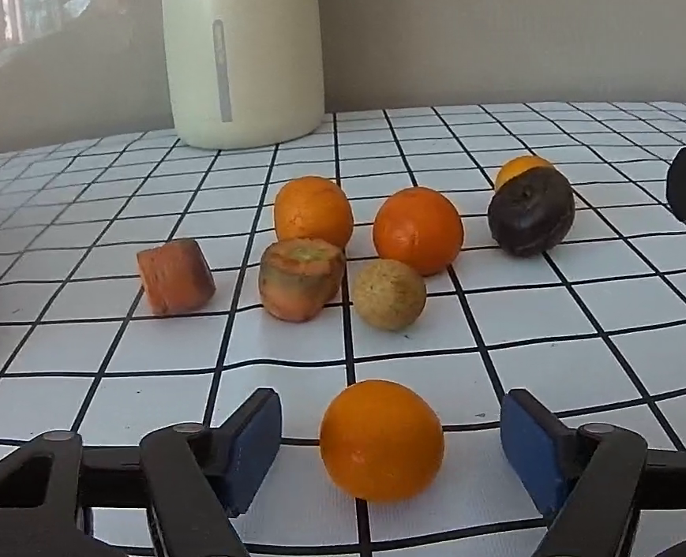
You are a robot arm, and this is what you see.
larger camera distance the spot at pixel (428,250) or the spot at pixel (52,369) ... the spot at pixel (428,250)
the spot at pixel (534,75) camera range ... 56.3 cm
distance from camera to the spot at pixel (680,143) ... 41.8 cm
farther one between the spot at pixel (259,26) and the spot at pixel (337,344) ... the spot at pixel (259,26)
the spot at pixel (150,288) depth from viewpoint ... 22.7 cm
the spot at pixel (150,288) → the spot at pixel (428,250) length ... 11.4 cm
